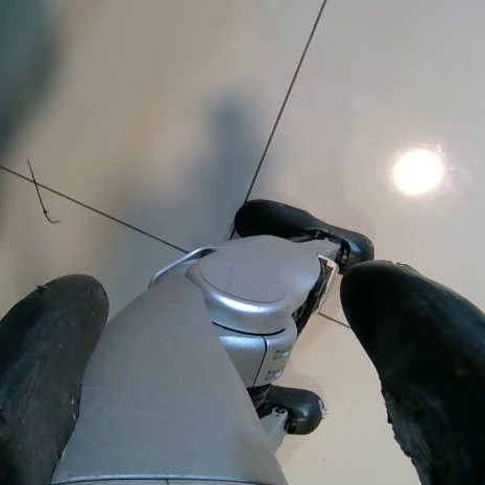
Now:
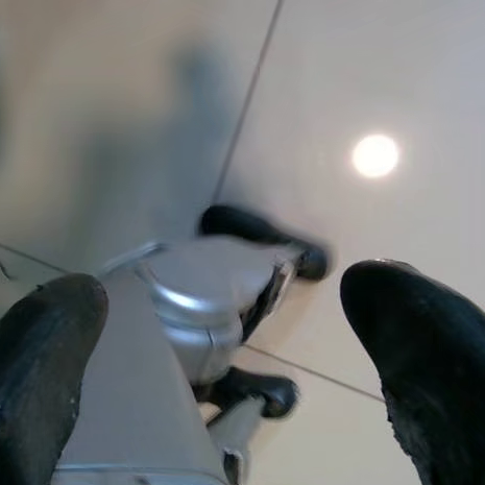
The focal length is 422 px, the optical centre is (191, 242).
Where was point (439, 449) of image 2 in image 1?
on the gripper
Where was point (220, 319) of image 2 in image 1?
moved
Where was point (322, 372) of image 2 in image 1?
hidden
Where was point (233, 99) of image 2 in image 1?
[305, 23]
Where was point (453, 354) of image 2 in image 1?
on the gripper
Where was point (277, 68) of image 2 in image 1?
out of view
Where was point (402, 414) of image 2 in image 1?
on the gripper
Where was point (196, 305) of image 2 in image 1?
moved
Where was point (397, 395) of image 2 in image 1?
on the gripper
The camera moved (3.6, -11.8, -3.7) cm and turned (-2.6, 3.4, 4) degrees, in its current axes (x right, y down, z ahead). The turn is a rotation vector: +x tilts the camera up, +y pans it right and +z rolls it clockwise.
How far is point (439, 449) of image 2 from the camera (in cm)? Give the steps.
In image 1: it moves with the camera, so can't triangulate
Estimated depth ≈ 7.0 cm
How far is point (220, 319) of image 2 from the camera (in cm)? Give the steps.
In image 1: it moved, so can't triangulate
Estimated depth ≈ 25.6 cm
